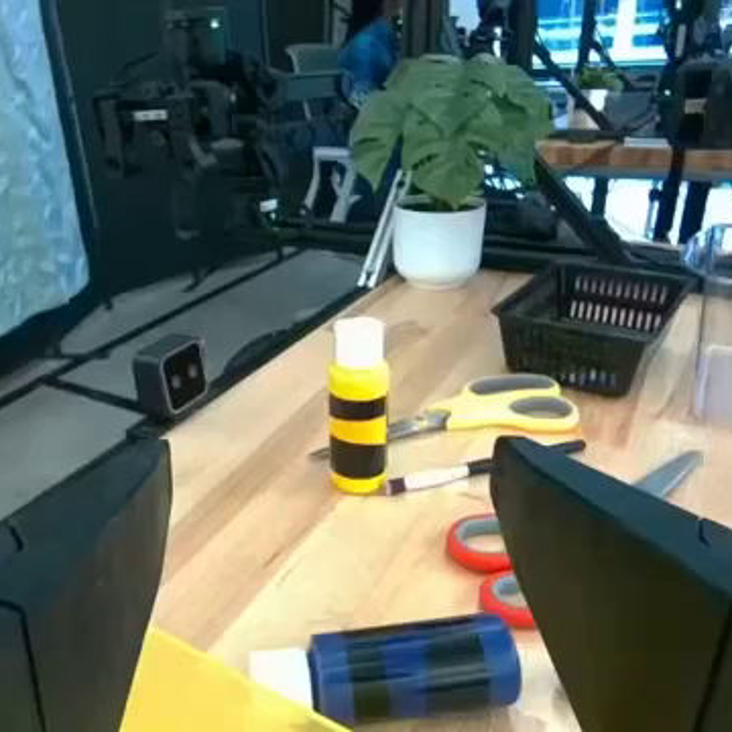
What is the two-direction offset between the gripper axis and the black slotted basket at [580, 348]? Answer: Right: 196 millimeters / down: 99 millimeters
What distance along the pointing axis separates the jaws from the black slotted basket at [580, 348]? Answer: 342 millimeters
